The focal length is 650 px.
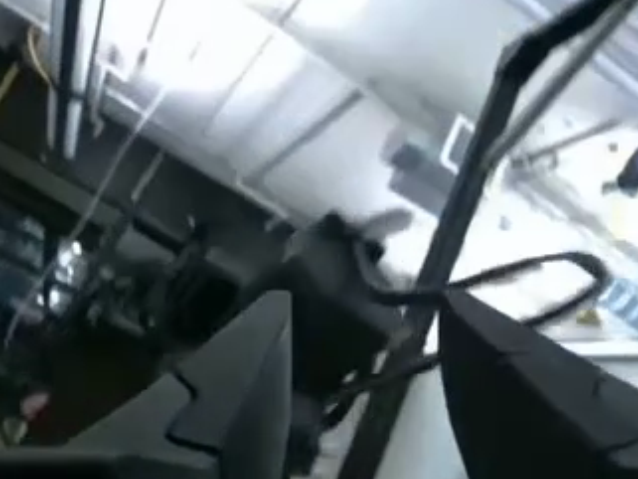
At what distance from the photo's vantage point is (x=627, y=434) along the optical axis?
0.061 meters

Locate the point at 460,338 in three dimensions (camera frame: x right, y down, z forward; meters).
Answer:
(0.020, 0.014, 0.095)

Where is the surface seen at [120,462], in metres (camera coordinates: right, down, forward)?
(-0.011, 0.012, 0.036)

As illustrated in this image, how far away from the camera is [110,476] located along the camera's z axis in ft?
0.115

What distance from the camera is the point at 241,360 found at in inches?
3.09

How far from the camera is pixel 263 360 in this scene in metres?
0.078

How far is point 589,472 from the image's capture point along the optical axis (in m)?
0.061

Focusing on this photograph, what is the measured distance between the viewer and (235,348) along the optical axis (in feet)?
0.270

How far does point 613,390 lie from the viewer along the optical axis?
7.0 cm

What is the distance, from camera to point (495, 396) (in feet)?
0.270

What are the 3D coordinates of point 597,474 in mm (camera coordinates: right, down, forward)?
(25, 21, 60)

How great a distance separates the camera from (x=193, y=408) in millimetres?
66
